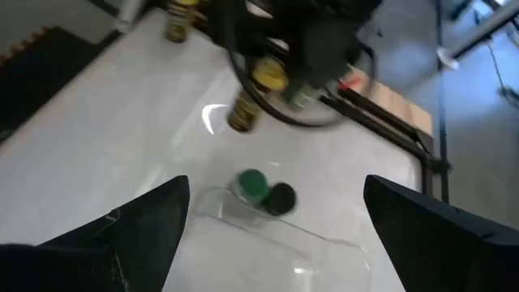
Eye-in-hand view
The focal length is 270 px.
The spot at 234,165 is zero centimetres above the table.
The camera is forty-two centimetres above the table.
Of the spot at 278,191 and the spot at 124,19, the spot at 278,191 is higher.
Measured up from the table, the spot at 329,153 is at zero centimetres.
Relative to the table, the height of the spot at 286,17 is twenty-six centimetres.
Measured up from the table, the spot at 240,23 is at twenty-five centimetres.
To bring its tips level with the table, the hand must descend thirty-three centimetres.
